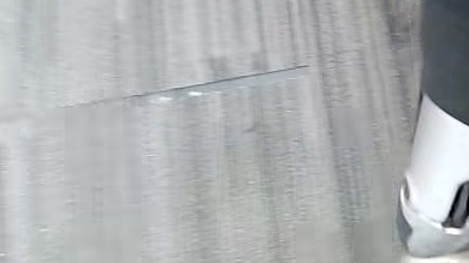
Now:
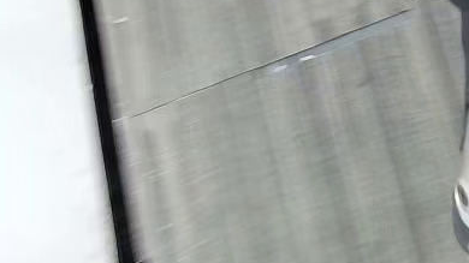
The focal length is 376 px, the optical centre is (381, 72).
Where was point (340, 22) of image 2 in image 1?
[235, 64]
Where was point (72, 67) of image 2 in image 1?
out of view
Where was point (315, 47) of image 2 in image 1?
[204, 85]
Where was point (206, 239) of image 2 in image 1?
out of view
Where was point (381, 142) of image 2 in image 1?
[258, 190]
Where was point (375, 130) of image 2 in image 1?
[254, 177]
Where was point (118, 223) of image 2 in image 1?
out of view
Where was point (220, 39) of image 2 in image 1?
[102, 58]
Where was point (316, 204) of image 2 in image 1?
[178, 249]
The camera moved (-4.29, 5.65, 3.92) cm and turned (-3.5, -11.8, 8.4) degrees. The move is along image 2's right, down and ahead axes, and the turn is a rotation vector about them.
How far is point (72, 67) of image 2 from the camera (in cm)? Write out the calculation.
In image 1: out of view, so can't triangulate
Depth: about 75.3 cm
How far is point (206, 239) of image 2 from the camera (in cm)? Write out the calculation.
In image 1: out of view, so can't triangulate
Depth: about 69.4 cm
